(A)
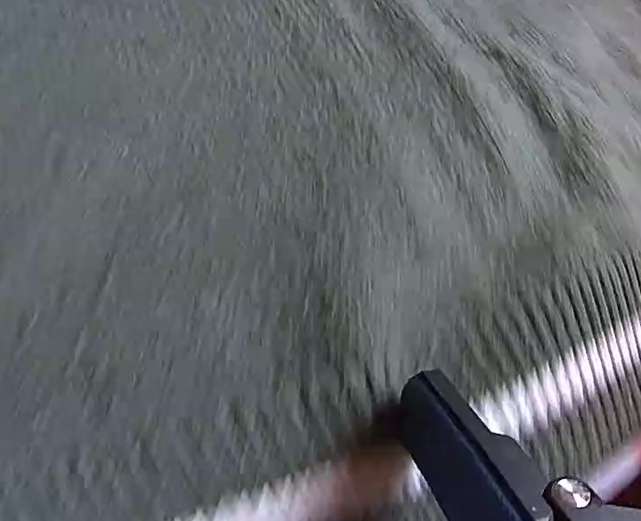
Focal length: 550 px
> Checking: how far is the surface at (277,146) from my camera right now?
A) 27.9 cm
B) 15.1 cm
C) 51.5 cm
B
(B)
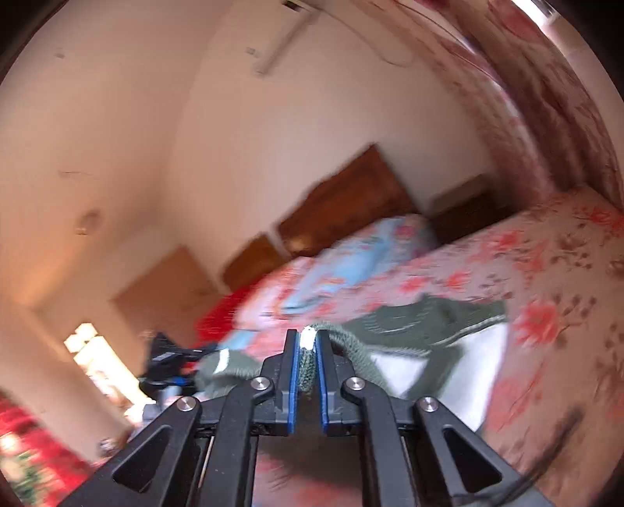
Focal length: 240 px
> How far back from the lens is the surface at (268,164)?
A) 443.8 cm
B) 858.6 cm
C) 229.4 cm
C
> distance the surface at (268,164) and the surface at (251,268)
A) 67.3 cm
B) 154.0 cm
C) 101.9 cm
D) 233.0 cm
B
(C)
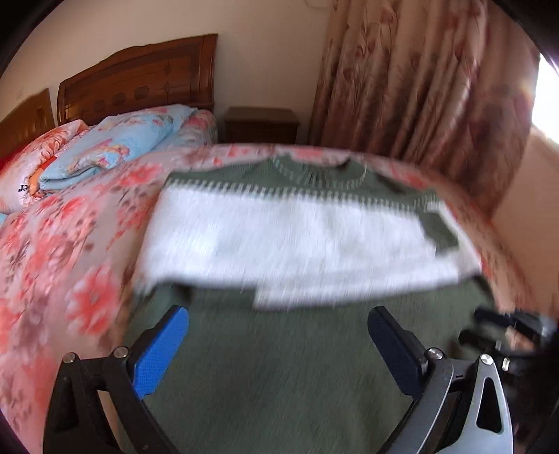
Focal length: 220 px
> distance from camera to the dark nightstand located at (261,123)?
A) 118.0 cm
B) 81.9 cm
A
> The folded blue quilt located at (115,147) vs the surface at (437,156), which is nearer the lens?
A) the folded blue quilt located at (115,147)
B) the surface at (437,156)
B
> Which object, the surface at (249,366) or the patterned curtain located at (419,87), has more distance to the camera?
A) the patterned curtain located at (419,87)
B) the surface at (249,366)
A
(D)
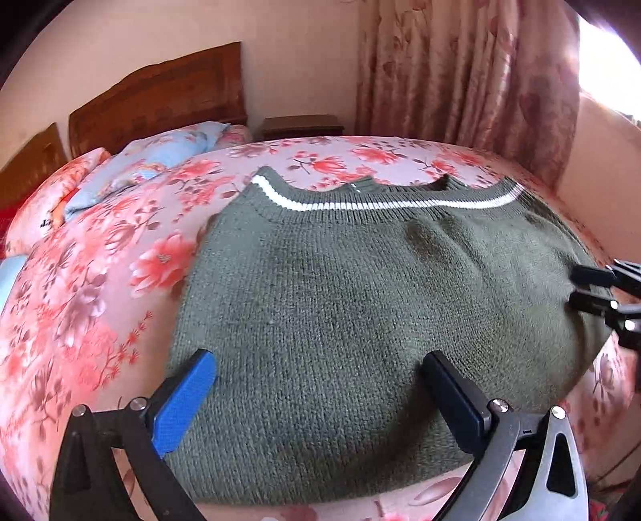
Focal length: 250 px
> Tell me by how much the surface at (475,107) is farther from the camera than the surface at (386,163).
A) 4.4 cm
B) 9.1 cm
B
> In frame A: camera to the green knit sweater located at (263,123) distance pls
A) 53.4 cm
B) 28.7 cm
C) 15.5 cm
C
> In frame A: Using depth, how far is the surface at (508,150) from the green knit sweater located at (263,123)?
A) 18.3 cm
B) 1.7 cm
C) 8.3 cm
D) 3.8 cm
C
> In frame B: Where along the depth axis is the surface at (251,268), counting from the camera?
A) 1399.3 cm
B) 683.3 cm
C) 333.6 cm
C
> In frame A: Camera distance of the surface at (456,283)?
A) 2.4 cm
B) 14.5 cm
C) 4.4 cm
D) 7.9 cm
B
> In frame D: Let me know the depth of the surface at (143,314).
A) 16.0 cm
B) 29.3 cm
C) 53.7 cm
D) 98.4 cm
A
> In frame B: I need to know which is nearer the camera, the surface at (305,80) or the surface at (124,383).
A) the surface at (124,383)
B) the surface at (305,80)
B
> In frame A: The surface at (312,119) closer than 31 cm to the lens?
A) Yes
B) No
A
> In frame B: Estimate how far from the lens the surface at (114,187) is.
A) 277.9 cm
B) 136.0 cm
A
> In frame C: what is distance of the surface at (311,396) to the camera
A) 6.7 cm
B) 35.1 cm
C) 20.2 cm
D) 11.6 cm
D
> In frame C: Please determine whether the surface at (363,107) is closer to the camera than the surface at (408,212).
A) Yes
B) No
B
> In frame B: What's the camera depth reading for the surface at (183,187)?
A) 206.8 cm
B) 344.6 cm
B
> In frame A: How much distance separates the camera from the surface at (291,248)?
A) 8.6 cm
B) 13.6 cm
B
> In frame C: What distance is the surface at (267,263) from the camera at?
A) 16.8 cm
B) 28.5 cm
A
